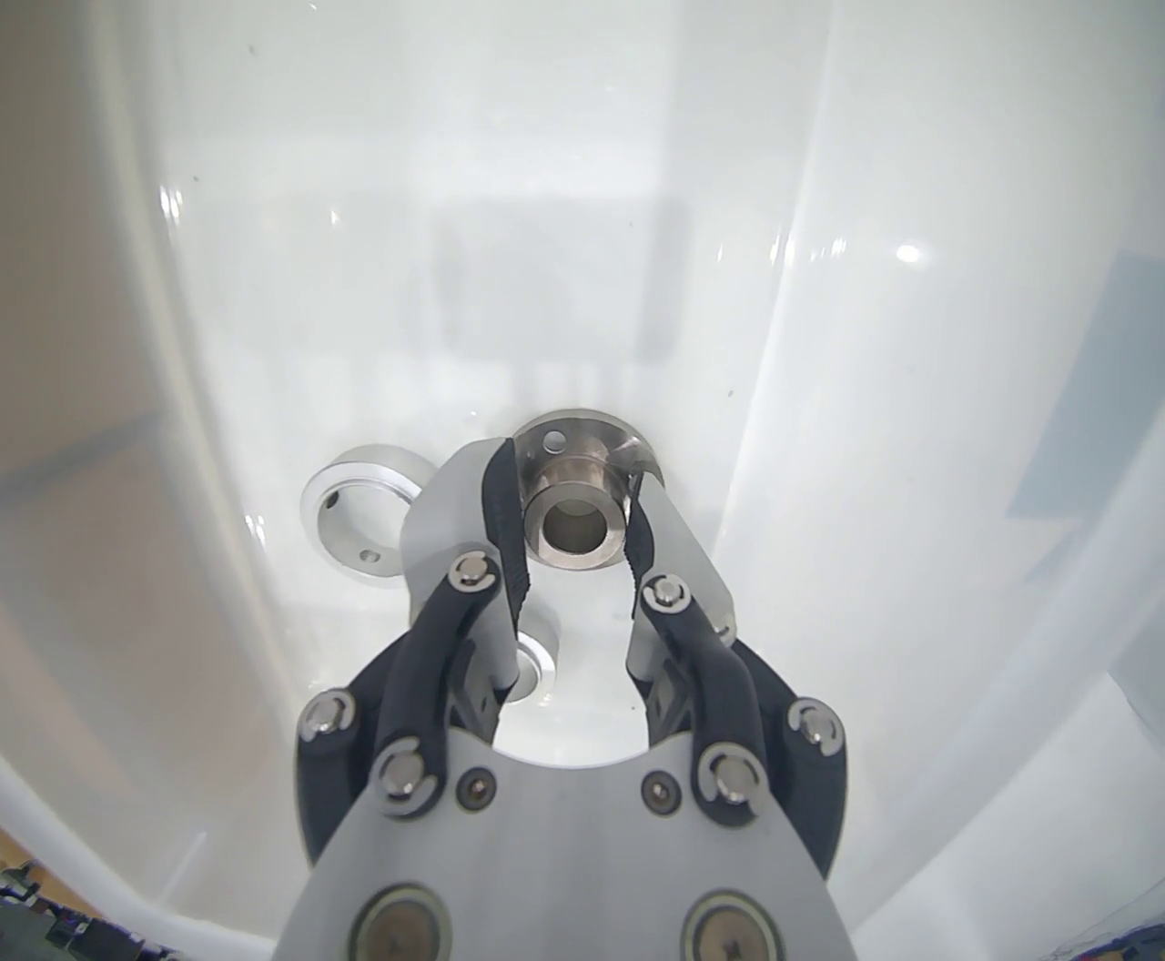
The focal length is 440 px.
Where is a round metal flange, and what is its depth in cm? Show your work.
Pixel: (576, 459)
Edge pixels: (582, 410), (600, 566)
Apparent size = √((600 − 582)² + (566 − 410)²) = 157 px
Physical size ≈ 4.8 cm
Distance = focal length × physical size / apparent size = 440 × 4.8 / 157 = 13.5 cm
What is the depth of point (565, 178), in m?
0.11
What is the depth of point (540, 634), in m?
0.17
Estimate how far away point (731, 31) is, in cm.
9.3
